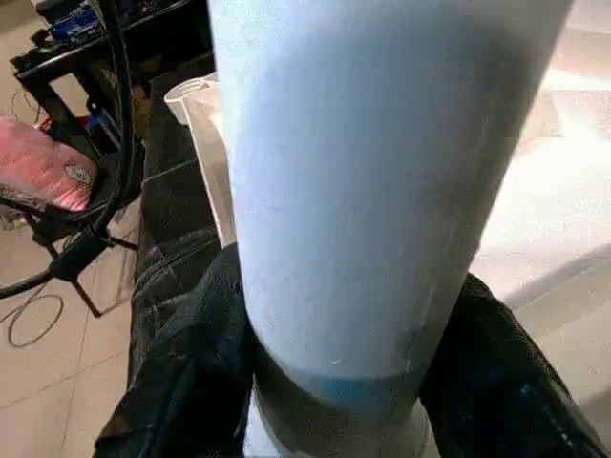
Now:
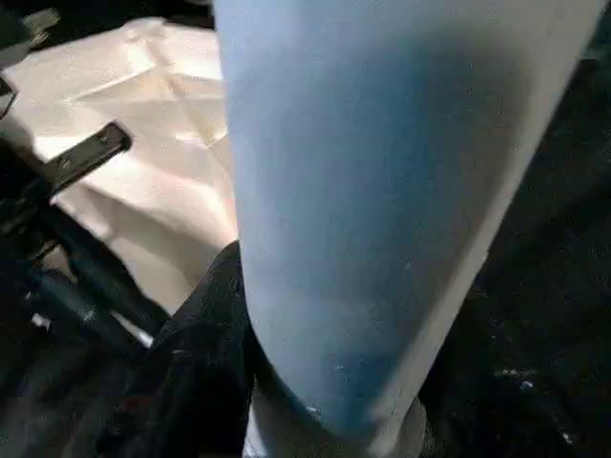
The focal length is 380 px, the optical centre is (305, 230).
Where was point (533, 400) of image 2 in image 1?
on the gripper
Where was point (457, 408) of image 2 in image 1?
on the gripper
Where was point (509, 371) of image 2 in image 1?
on the gripper
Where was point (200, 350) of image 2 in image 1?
on the gripper
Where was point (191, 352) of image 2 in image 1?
on the gripper
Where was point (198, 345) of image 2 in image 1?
on the gripper
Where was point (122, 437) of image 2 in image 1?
on the gripper
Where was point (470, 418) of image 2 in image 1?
on the gripper
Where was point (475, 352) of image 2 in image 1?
on the gripper
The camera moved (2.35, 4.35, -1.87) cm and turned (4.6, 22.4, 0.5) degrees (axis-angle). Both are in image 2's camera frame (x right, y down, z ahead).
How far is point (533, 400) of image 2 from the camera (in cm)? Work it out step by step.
Same point in image 1: it moves with the camera, so can't triangulate
Depth ≈ 5.4 cm
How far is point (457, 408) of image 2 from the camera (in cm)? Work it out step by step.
Same point in image 1: it moves with the camera, so can't triangulate
Depth ≈ 6.4 cm
